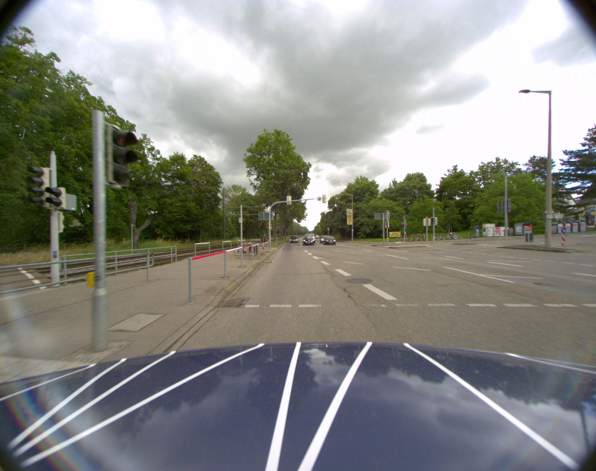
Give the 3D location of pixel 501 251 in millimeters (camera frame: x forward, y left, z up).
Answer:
(14637, -14125, -979)

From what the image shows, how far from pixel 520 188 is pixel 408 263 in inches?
1507

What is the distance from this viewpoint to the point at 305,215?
55.4 m

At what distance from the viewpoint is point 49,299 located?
542cm

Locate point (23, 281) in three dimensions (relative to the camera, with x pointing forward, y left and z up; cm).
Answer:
(774, 1020, -161)

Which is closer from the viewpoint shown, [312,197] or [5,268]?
[5,268]

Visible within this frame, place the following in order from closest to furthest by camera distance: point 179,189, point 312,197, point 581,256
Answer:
point 581,256
point 312,197
point 179,189

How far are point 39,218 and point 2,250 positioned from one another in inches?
420

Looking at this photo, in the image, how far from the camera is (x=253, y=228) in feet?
218

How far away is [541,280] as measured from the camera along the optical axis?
21.3ft

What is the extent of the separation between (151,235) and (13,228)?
11920 millimetres

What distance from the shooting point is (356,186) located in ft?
170

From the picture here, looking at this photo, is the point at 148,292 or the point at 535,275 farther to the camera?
the point at 535,275

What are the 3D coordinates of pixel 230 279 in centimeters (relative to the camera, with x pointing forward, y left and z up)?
(774, 254, -155)

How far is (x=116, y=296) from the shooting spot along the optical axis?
219 inches

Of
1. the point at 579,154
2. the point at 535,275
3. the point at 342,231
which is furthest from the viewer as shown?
the point at 342,231

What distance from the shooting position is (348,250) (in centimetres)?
1842

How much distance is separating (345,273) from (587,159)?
2151 inches

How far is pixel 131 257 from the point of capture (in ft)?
55.1

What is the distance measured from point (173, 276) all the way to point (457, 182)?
2387 inches

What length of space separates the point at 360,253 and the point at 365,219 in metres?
40.2

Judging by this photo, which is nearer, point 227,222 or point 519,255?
point 519,255

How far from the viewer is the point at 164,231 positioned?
91.7ft
